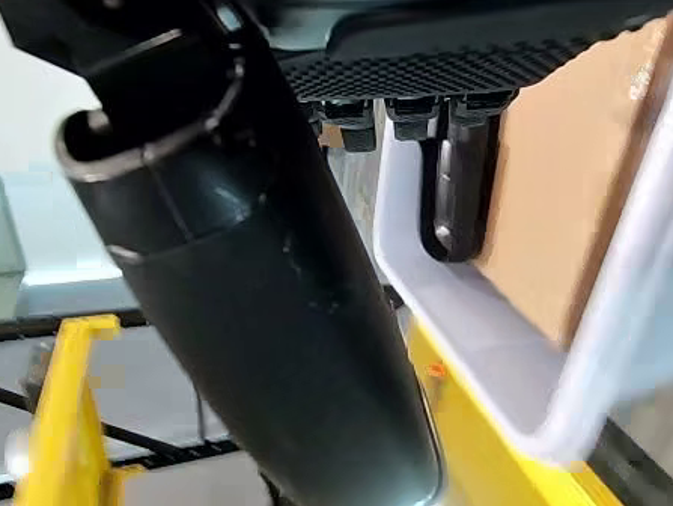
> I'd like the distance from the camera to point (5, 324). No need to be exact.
About 99 cm.
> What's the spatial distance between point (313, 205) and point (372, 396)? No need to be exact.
Somewhere around 3 cm.
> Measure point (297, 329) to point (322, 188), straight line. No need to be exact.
They're about 2 cm apart.
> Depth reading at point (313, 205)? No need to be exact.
The depth is 6 cm.
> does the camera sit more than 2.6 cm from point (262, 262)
yes
